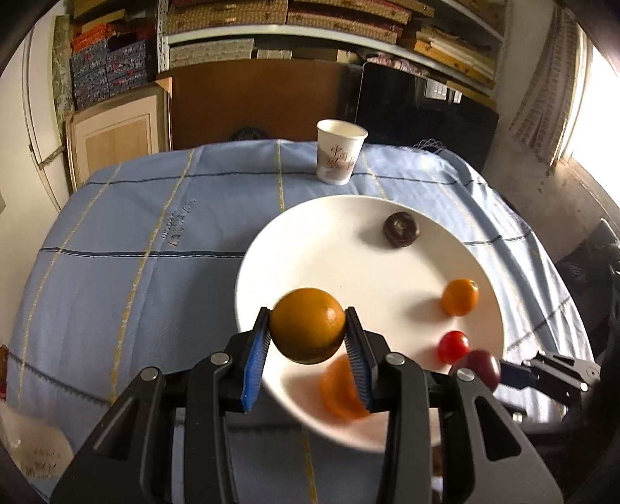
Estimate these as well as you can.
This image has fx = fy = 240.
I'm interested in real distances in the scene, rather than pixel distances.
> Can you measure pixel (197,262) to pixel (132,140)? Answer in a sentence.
The distance separating pixel (197,262) and pixel (132,140) is roughly 1.045 meters.
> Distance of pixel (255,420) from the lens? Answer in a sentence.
Relative to the camera, pixel (255,420) sits at a depth of 0.139 meters.
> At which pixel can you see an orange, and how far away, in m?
(307,325), 0.099 meters
